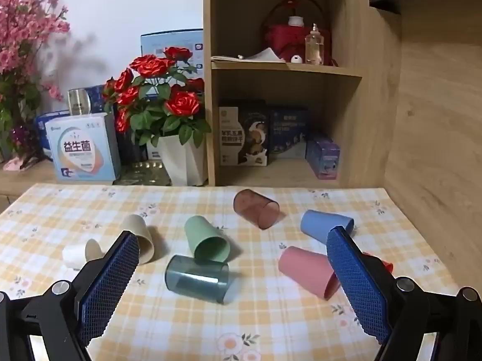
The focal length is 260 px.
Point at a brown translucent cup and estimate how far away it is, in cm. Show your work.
Pixel: (256, 208)
Edges: (236, 195), (277, 221)
Size in pixels = √((277 - 236)² + (221 - 195)²) = 49 px
Actual size ≈ 11.3 cm
Distance = focal length · actual size / size in pixels = 260 · 11.3 / 49 = 60.0 cm
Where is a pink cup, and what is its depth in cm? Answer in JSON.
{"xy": [307, 268], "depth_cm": 38.5}
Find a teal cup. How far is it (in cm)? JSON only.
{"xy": [217, 247], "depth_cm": 48.6}
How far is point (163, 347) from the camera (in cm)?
30.1
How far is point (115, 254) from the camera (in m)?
0.089
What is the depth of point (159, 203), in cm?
67.4
